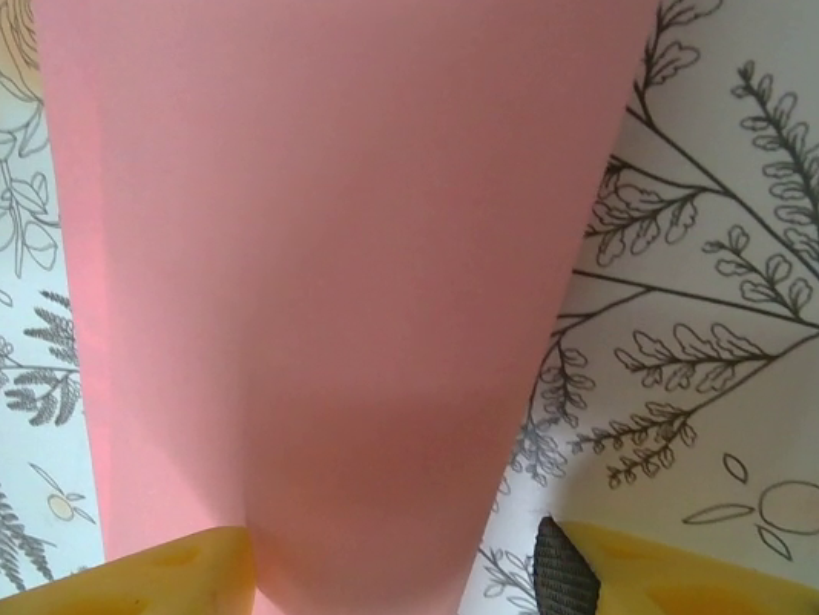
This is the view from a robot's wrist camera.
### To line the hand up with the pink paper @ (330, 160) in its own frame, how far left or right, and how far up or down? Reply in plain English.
To center the pink paper @ (330, 160) on the tool axis, the gripper moves 9 millimeters left and 58 millimeters up.

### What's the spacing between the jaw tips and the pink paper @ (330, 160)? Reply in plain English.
The gap from the gripper tips to the pink paper @ (330, 160) is around 59 millimeters.

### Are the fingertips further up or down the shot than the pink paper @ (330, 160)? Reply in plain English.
In the shot, the fingertips appear further down.

